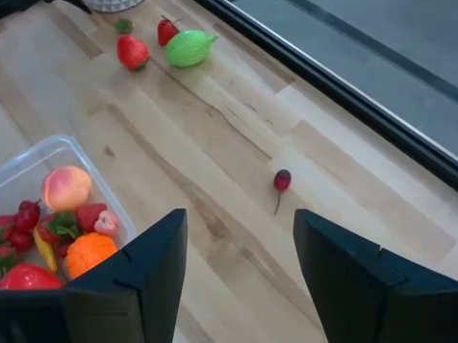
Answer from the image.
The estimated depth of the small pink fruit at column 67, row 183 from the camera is 0.343 m.
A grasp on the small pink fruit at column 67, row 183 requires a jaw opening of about 0.049 m.
